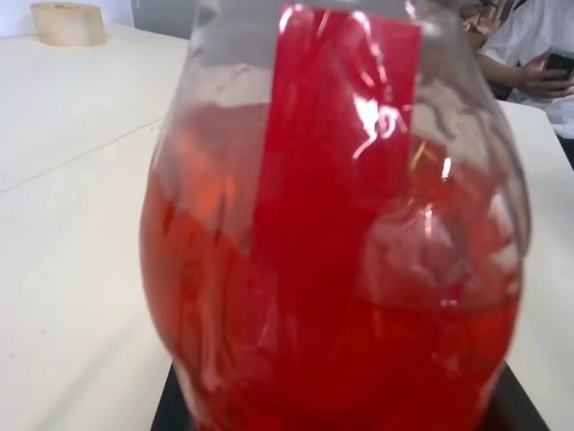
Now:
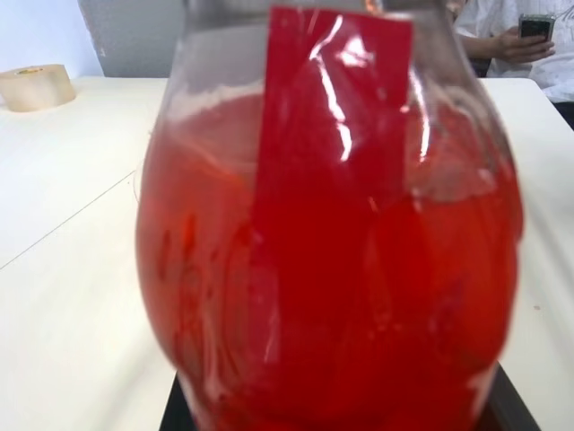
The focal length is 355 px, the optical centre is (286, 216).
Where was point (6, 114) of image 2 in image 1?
[36, 45]
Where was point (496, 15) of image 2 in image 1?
[527, 44]
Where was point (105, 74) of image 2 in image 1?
[135, 26]
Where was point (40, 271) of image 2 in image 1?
[62, 192]
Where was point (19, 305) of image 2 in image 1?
[40, 218]
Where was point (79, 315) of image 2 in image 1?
[95, 236]
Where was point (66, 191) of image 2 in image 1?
[91, 127]
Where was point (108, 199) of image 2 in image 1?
[130, 141]
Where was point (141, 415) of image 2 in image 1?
[144, 326]
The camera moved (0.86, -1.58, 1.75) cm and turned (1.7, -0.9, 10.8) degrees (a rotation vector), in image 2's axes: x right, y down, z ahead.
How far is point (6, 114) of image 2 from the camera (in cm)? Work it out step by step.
Match in image 1: (36, 45)
Lens distortion: small
With the camera's turn undone = (36, 45) rotated by (-1.7, 0.9, -10.8) degrees = (21, 107)
Disparity in x = 21 - 6 = 15 px
Pixels from centre = 21 - 286 = -265 px
Depth = (focal length * move right - pixels from centre * move ahead) / disparity = (355 * 0.86 - (-265) * 1.75) / 15 = (305.3 - (-463.75)) / 15 = 769.05 / 15 = 51.3 cm
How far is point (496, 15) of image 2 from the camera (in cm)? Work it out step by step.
Match in image 1: (527, 44)
Lens distortion: small
With the camera's turn undone = (527, 44) rotated by (-1.7, 0.9, -10.8) degrees = (496, 13)
Disparity in y = 13 - 15 = -2 px, too small to triangulate
Depth: about 95.0 cm
